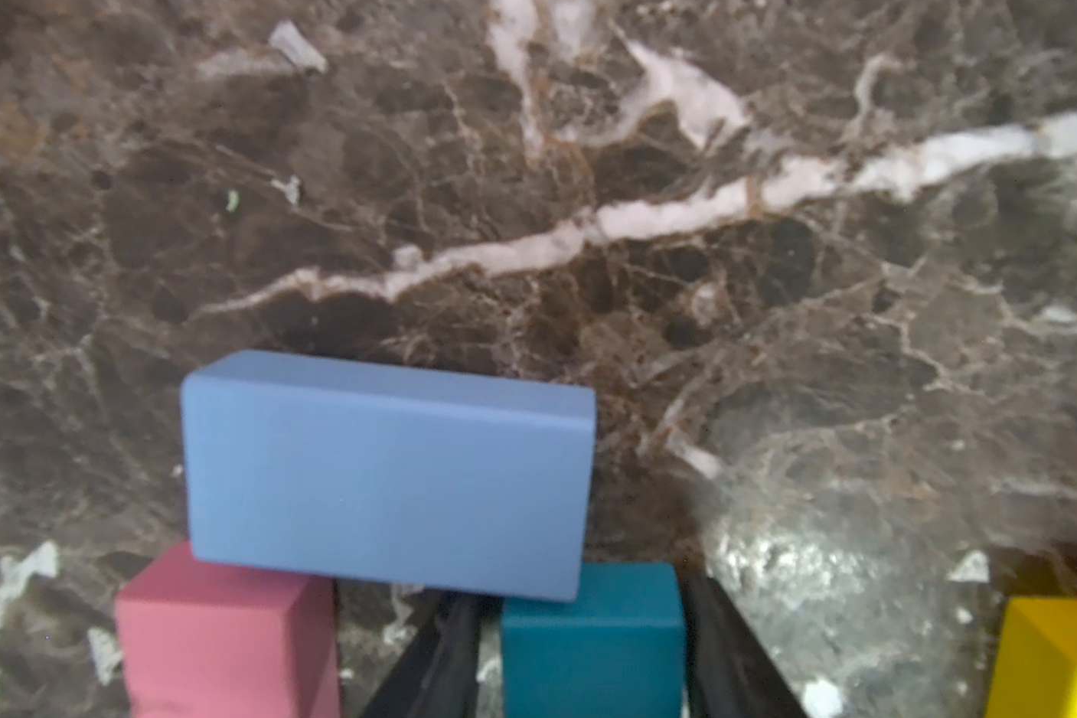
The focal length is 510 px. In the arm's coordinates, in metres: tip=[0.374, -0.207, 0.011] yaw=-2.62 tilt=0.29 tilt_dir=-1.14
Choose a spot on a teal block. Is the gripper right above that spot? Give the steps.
Teal block: at (589, 660)
Where the gripper would land: (581, 604)
Gap right in the image ≈ 0.001 m
Gap up in the image ≈ 0.002 m
Image right, in the arm's axes = (cos(yaw), sin(yaw)) = (cos(-2.62), sin(-2.62)) = (-0.867, -0.498)
Image up, in the arm's axes = (-sin(yaw), cos(yaw)) = (0.498, -0.867)
Move = gap right × image right + gap up × image up = 0.001 × (-0.867, -0.498) + 0.002 × (0.498, -0.867) = (0.000, -0.002) m
New position = tip + move = (0.374, -0.207) + (0.000, -0.002) = (0.374, -0.209) m
Length of the move = √(0.000² + (-0.002)²) = 0.002 m
Lined up (within 0.02 m)? 0.002 < 0.02, so yes
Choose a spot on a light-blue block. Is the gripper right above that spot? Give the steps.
Light-blue block: at (388, 474)
Where the gripper would land: (581, 604)
Gap right in the image ≈ -0.029 m
Gap up in the image ≈ 0.032 m
Image right, in the arm's axes = (cos(yaw), sin(yaw)) = (cos(-2.62), sin(-2.62)) = (-0.867, -0.498)
Image up, in the arm's axes = (-sin(yaw), cos(yaw)) = (0.498, -0.867)
Move = gap right × image right + gap up × image up = -0.029 × (-0.867, -0.498) + 0.032 × (0.498, -0.867) = (0.041, -0.013) m
New position = tip + move = (0.374, -0.207) + (0.041, -0.013) = (0.415, -0.220) m
Length of the move = √(0.041² + (-0.013)²) = 0.043 m
Lined up (within 0.02 m)? 0.043 ≥ 0.02, so no
